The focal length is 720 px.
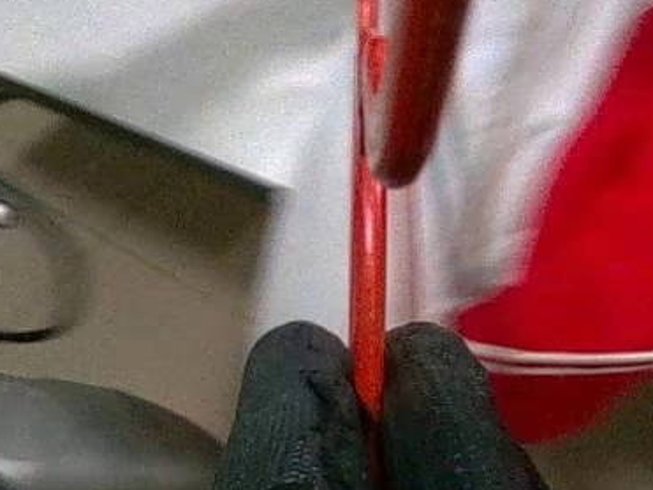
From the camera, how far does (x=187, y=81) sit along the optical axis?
38.0 centimetres

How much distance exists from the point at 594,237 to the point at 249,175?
0.15 metres

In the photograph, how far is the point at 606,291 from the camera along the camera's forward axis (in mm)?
229

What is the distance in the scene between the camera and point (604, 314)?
224mm

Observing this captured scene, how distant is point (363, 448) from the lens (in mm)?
69

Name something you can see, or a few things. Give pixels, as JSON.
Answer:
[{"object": "red wire", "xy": [368, 244]}]

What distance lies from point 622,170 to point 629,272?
0.156 feet

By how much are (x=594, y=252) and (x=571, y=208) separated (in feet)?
0.07

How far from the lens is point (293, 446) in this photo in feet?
0.21

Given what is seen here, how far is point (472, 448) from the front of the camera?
64 millimetres

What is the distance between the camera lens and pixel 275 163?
32.5 cm

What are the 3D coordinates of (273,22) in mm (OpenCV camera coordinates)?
(-30, -123, 410)

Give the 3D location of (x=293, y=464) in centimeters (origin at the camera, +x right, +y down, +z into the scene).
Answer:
(-0.3, 1.9, 6.2)

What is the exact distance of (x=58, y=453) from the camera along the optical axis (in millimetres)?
412
